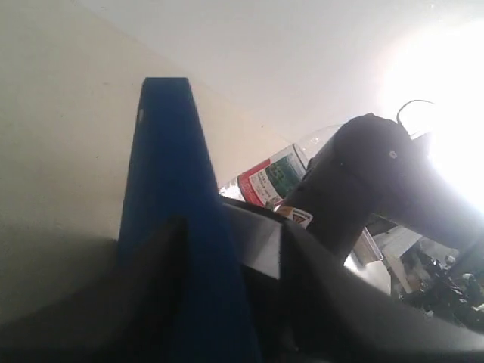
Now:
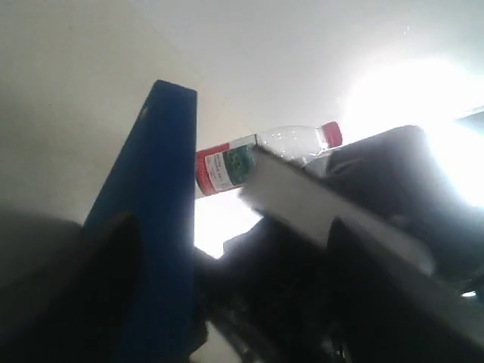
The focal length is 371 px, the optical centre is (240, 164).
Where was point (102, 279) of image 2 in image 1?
on the gripper
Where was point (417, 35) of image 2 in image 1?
[429, 19]
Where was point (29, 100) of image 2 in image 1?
[75, 172]
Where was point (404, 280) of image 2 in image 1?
on the gripper
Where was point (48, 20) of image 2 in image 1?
[79, 102]
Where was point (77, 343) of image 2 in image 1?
on the gripper
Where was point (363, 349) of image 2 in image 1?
on the gripper
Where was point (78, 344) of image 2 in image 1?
on the gripper
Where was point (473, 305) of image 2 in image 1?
on the gripper
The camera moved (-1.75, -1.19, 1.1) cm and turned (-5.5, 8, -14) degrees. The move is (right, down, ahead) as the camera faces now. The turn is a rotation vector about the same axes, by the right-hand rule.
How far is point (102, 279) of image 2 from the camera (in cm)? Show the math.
Match in image 1: it moves with the camera, so can't triangulate
Depth: about 9.3 cm
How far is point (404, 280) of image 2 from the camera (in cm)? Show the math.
Match in image 1: it moves with the camera, so can't triangulate
Depth: about 8.2 cm
